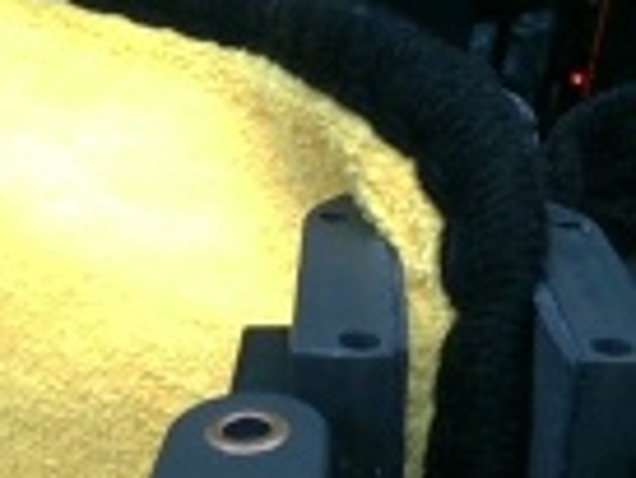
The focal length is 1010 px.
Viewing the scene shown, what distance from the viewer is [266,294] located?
11.2cm

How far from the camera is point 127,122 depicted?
135mm

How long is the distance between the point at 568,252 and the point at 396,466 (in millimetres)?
28

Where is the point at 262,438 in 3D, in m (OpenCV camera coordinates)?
(-0.004, 0.014, 0.072)

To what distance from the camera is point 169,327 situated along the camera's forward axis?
0.116 m

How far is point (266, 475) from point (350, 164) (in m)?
0.047

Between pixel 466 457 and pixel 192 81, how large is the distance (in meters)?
0.065

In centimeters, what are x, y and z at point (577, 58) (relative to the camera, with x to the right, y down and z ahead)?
(52.5, -36.4, 201.3)

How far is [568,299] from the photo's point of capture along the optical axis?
0.277 feet

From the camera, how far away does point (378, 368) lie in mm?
75

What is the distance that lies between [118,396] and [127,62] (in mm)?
46

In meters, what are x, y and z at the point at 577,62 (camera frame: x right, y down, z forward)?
(0.525, -0.355, 2.015)

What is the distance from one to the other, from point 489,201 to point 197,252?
4.1 centimetres

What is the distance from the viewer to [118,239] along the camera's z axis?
0.421ft

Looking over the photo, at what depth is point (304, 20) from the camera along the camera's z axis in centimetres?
11.6

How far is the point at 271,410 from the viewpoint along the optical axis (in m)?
0.071

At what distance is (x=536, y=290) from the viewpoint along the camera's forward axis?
3.46 inches
